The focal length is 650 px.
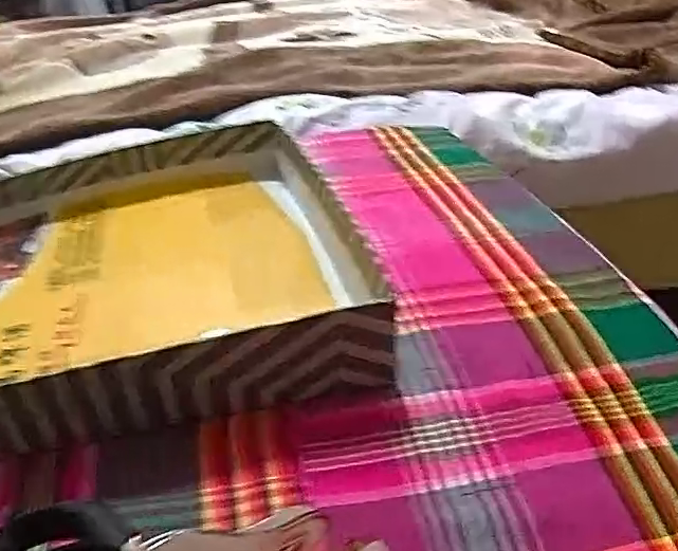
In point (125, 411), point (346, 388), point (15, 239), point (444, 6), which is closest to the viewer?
point (125, 411)

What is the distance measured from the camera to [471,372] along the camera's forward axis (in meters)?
0.23

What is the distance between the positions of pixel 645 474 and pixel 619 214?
63.4cm

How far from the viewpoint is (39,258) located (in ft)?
1.08

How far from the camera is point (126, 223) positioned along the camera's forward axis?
0.36 meters

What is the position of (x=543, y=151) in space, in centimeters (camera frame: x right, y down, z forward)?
(23.2, -14.7, 70.8)

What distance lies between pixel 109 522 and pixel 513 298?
0.19 meters

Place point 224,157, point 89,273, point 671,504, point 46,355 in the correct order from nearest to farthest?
point 671,504
point 46,355
point 89,273
point 224,157

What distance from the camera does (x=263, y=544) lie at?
126 millimetres

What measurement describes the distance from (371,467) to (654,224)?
2.333 ft

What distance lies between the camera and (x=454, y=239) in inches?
12.78

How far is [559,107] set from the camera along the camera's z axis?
0.76 m

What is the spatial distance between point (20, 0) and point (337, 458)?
108.00 inches

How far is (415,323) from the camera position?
26.3 centimetres

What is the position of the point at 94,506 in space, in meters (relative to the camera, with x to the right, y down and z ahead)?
(-0.066, 0.062, 0.159)

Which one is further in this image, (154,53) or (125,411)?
(154,53)

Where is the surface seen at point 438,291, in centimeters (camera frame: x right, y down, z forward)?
(4.3, 0.6, 28.3)

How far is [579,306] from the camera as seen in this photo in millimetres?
271

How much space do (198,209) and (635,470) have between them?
0.879 ft

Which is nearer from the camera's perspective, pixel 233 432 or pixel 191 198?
pixel 233 432

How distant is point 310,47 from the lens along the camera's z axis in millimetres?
1050

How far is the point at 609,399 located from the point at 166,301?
0.615 feet

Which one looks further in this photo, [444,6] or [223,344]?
[444,6]
